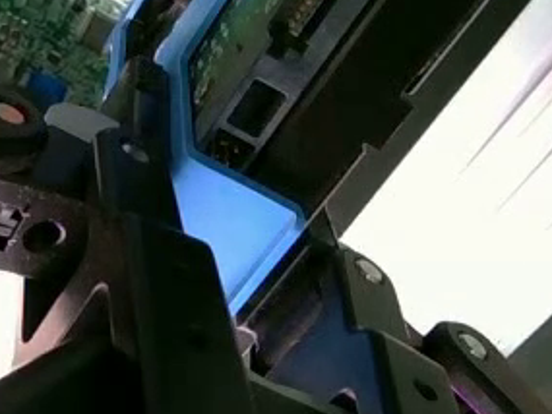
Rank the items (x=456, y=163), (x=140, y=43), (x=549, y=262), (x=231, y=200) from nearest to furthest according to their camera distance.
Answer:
(x=231, y=200) < (x=140, y=43) < (x=456, y=163) < (x=549, y=262)

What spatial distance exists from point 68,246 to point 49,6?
343 millimetres

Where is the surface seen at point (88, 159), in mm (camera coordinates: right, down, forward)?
(-29, -7, 115)

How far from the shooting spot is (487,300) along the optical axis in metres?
0.584

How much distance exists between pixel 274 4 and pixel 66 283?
62mm

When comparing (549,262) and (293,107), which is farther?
(549,262)

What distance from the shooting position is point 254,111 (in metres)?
0.137

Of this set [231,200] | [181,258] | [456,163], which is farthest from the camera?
[456,163]

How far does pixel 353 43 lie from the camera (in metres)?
0.132

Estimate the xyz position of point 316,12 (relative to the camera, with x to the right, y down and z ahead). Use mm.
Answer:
(7, -32, 130)

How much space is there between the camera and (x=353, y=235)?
0.540 meters

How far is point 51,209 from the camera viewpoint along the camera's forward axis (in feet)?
0.347

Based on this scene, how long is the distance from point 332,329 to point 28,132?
0.055 metres

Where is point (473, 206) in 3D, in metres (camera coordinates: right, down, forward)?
(0.130, -0.001, 0.540)

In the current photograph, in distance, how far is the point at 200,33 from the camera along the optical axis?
15.9 cm

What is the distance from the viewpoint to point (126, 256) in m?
0.090

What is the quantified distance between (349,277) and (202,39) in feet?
0.202

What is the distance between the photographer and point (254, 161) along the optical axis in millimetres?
141

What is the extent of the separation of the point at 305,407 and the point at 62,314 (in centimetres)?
3.3

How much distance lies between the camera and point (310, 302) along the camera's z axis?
133 mm

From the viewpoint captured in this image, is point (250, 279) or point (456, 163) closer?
point (250, 279)

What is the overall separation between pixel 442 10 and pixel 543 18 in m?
0.379

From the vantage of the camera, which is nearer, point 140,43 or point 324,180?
point 324,180
